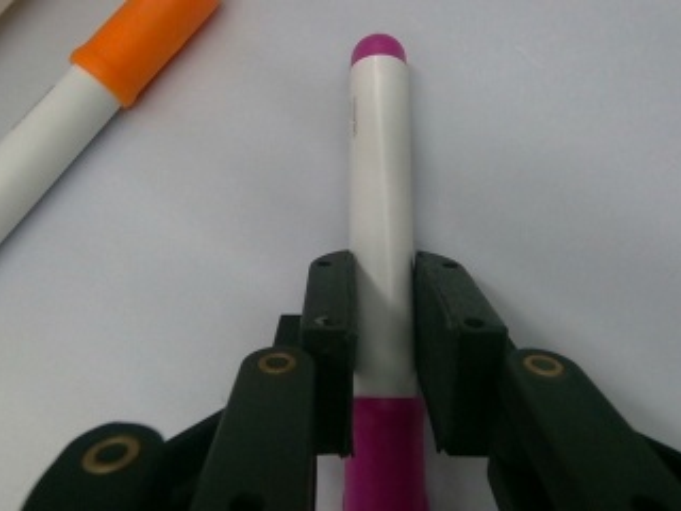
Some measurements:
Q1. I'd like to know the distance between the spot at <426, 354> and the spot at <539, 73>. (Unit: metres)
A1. 0.094 metres

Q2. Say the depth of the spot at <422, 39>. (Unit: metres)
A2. 0.135 metres

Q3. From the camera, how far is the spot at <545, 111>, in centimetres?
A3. 12.9 centimetres

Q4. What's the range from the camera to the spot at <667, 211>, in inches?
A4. 4.8 inches

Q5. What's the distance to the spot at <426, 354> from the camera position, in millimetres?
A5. 84 millimetres

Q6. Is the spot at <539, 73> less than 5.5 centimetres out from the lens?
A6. No

